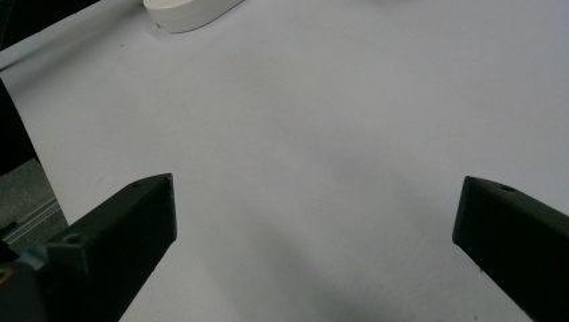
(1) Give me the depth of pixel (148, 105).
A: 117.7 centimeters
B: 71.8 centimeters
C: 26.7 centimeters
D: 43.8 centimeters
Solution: C: 26.7 centimeters
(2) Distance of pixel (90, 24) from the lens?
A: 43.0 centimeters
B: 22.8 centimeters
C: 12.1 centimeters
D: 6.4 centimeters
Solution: A: 43.0 centimeters
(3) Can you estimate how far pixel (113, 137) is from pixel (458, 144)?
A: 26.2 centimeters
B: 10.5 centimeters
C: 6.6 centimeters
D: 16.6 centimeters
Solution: A: 26.2 centimeters
